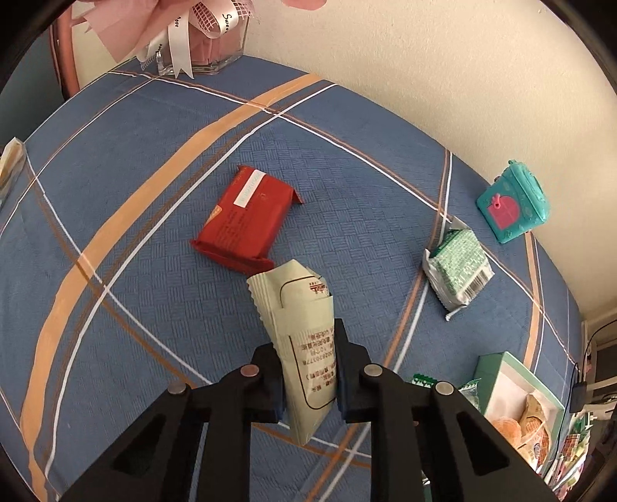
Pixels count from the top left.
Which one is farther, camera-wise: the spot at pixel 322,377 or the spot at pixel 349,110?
The spot at pixel 349,110
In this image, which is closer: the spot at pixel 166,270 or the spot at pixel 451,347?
The spot at pixel 166,270
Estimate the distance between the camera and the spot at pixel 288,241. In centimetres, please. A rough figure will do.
16 centimeters
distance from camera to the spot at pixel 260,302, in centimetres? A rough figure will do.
8 centimeters
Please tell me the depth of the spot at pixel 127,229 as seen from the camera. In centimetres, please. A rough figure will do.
14 centimeters
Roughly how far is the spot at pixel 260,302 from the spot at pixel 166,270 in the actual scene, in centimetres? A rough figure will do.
9 centimeters
